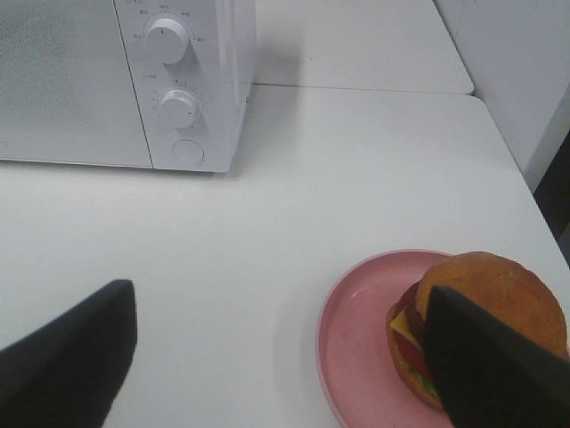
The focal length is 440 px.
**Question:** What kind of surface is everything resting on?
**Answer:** Things are resting on a plain, pale white surface.

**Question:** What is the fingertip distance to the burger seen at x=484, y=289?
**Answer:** approximately 9.3 in

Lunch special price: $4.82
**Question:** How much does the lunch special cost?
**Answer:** The lunch special costs $4.82.

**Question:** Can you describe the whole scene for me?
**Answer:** A burger with a brown bun sits on a pink plate at the lower right of a white surface. A grey, box-like appliance with round knobs stands at the back left. Dark, blurry gripper fingers reach in from the left and right near the bottom.

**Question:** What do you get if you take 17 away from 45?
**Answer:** Taking 17 away from 45 leaves 28.

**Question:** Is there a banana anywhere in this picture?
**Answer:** No, there isn't.

